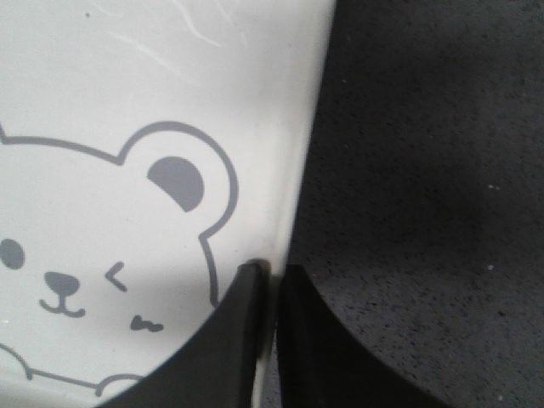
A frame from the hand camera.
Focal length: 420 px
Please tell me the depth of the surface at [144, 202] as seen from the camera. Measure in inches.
Approximately 5.2 in

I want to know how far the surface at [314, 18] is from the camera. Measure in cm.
Approximately 11.9 cm

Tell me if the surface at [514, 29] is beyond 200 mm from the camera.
Yes

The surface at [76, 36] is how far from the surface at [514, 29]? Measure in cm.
Approximately 24.7 cm

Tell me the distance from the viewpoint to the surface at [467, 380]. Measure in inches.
Approximately 10.4 in

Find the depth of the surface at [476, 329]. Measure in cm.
Approximately 26.1 cm

